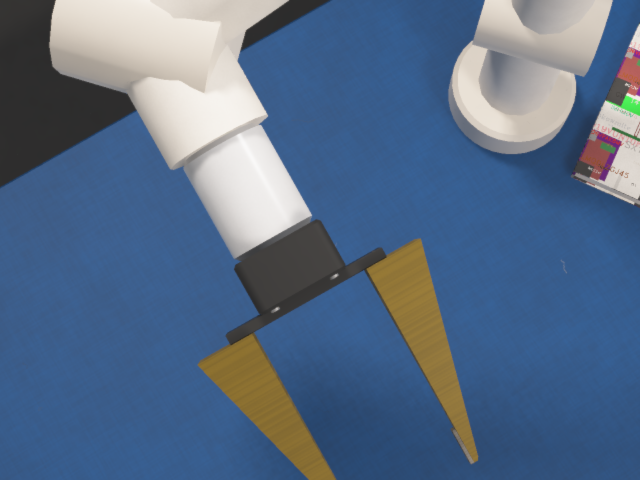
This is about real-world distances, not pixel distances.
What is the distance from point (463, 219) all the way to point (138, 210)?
0.260 meters

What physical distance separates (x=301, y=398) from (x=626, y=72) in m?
0.377

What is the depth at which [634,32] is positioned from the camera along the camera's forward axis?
107.3cm

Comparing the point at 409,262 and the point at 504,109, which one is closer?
the point at 409,262

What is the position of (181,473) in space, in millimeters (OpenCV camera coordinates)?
(-104, 176, 961)

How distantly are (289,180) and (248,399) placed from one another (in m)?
0.114

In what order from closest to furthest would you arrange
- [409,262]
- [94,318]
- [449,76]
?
[409,262] < [94,318] < [449,76]

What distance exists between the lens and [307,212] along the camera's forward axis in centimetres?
65.6

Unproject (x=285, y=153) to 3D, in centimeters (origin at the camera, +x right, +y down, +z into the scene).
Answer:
(-2.8, -7.0, 103.7)

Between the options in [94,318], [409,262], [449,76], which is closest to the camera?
[409,262]

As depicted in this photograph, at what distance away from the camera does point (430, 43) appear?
106.7 centimetres

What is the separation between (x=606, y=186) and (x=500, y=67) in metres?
0.148

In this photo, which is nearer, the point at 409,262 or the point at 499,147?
the point at 409,262

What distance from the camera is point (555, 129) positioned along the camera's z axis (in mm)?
1015

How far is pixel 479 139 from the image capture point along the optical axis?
1027mm

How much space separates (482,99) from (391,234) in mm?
129

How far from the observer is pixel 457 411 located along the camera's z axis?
0.659 m

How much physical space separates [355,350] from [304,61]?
24.8 cm

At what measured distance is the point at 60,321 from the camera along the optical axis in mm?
993

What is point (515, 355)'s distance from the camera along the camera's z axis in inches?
39.01

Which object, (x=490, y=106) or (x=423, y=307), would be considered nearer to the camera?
(x=423, y=307)

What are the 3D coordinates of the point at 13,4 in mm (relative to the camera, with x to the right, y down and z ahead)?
(-298, -229, 1243)

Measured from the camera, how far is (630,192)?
40.03 inches
